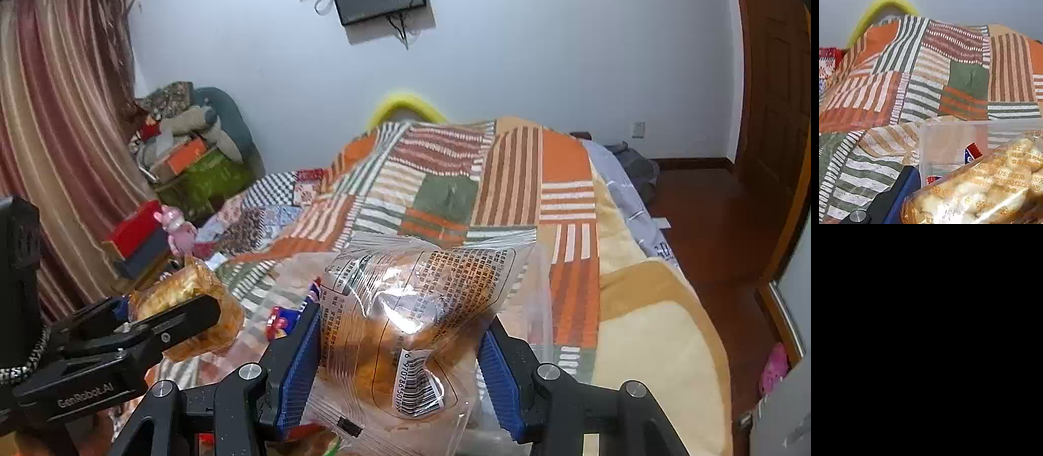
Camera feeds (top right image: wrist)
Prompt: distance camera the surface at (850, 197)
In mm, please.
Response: Estimated at 260 mm.

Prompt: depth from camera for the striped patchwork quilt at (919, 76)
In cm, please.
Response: Approximately 50.7 cm.

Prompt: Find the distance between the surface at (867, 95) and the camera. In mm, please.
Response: 476 mm, roughly.

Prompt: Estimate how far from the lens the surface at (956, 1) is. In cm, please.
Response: 134.5 cm, roughly.

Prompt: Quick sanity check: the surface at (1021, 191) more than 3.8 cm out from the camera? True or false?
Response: true

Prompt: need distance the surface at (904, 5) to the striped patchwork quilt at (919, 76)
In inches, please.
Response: I get 38.8 in.

